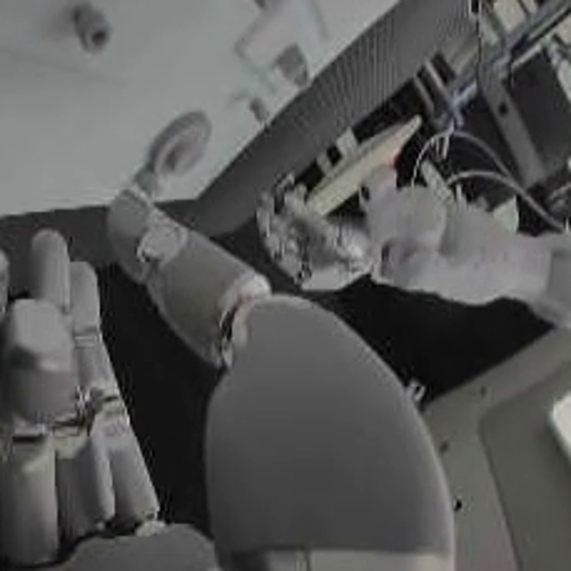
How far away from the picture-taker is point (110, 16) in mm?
128

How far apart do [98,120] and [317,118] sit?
1.338ft

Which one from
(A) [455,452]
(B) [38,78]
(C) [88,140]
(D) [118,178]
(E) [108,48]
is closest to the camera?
(B) [38,78]

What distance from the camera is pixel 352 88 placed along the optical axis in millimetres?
507

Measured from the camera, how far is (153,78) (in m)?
0.189

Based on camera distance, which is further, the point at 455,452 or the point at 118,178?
the point at 455,452

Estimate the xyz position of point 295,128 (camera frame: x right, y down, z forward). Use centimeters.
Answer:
(2.2, -18.6, 49.6)

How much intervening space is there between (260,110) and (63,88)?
0.198 meters

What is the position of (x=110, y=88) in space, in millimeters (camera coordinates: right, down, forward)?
(-93, -96, 166)

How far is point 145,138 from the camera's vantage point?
0.234 m

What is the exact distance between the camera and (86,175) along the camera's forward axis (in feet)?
0.693

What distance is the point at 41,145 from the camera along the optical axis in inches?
6.04

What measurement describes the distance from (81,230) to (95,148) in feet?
0.338

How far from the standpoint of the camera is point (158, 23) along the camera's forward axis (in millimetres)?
156

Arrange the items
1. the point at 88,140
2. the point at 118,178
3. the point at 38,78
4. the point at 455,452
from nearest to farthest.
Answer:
the point at 38,78
the point at 88,140
the point at 118,178
the point at 455,452

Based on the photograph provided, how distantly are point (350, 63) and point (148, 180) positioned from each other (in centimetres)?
29.0

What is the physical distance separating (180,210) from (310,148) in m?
0.322

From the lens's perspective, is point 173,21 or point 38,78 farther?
point 173,21

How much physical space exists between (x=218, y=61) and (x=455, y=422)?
9.309 feet

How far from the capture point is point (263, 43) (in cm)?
24.0

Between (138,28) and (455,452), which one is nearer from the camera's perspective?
(138,28)

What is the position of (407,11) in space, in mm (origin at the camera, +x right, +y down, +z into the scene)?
(171, -270, 381)

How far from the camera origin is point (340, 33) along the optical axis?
0.315 m
